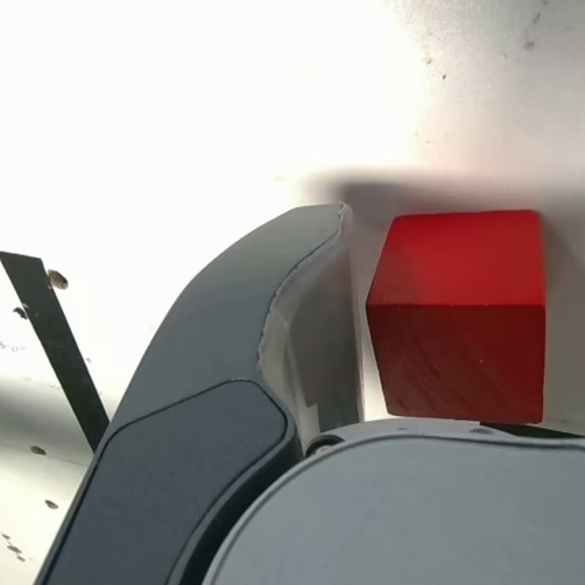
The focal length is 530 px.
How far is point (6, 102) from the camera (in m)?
0.162
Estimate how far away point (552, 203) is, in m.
0.139
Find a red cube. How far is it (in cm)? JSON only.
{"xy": [456, 299], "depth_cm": 11.6}
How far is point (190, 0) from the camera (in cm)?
13.1
